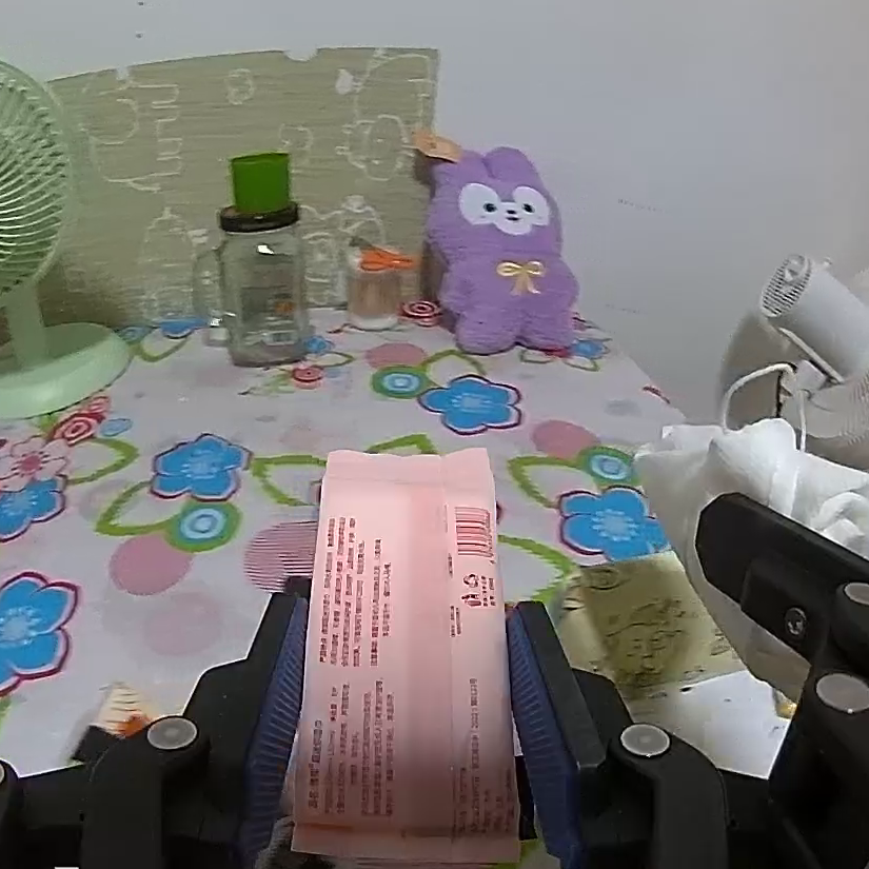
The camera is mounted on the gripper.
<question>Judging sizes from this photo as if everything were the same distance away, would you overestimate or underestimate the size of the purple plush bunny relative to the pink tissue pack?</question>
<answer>Underestimate</answer>
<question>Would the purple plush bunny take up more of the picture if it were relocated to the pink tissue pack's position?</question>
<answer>Yes</answer>
